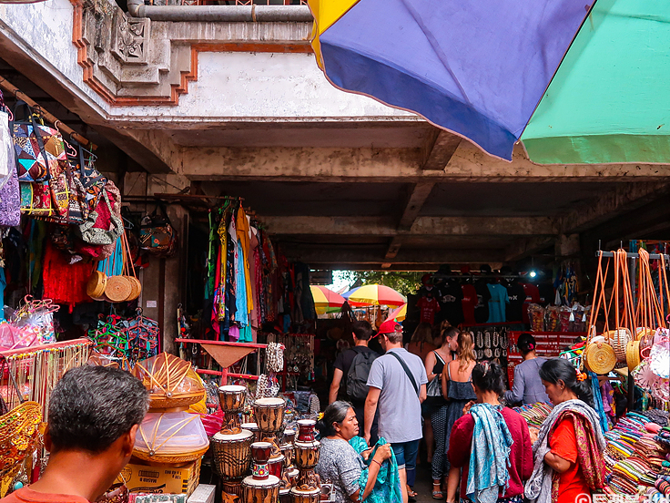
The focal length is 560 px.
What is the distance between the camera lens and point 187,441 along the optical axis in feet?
9.29

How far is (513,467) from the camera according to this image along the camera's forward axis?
3.43m

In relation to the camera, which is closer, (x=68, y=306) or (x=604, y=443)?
(x=604, y=443)

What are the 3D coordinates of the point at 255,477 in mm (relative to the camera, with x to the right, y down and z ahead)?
(-396, 1124, 2772)

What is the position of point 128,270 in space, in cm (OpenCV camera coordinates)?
(-209, 19, 574)

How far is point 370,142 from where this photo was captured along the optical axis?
19.8 ft

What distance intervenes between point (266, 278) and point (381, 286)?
20.1 ft

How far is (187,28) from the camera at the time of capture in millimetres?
4654

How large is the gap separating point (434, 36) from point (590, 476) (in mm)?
2697

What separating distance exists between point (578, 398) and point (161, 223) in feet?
13.9

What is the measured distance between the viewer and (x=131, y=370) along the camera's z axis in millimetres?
3390

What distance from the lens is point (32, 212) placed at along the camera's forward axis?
3490 millimetres

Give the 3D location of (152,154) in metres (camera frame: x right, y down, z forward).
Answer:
(-1.76, -0.93, 5.45)

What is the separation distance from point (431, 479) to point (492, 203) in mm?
4440

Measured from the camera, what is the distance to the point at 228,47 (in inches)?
187

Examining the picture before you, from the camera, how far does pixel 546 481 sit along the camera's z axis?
3.34m

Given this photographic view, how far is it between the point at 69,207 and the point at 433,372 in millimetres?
4496

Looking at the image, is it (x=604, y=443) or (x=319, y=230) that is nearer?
(x=604, y=443)

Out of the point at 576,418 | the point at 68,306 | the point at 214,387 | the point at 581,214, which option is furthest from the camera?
the point at 581,214

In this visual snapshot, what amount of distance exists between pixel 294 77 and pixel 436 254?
874 cm

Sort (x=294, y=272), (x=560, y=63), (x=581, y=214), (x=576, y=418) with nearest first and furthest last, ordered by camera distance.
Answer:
(x=560, y=63) → (x=576, y=418) → (x=581, y=214) → (x=294, y=272)

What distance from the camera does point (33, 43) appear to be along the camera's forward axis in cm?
346

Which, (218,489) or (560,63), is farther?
(218,489)
